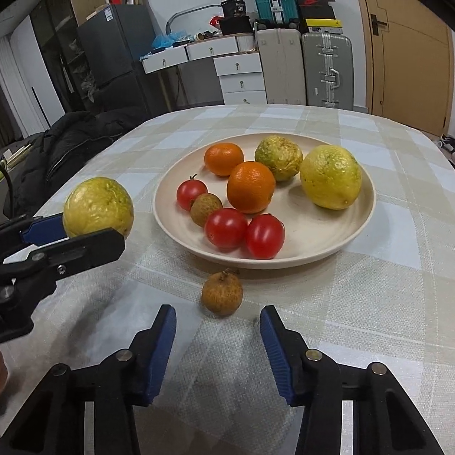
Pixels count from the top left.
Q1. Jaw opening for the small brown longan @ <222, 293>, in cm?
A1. 2.5 cm

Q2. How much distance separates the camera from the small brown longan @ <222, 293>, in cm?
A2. 12.9 cm

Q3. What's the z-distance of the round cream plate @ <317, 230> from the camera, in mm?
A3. 168 mm

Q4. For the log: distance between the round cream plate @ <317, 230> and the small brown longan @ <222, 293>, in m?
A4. 0.096 m

